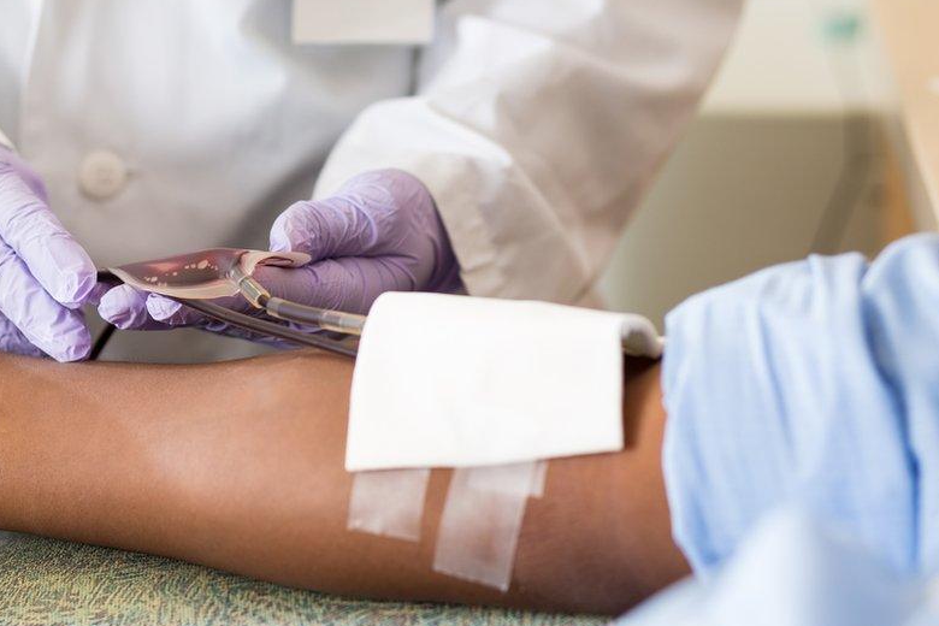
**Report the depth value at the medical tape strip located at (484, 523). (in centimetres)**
About 55.0 centimetres.

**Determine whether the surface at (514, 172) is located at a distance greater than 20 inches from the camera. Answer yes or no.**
Yes.

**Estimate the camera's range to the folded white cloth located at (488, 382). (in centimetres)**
About 54.9 centimetres.

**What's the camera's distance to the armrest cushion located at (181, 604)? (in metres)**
About 0.567 metres.

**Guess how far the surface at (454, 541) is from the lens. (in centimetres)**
About 55.2 centimetres.

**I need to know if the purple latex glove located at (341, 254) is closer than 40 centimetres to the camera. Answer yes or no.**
No.

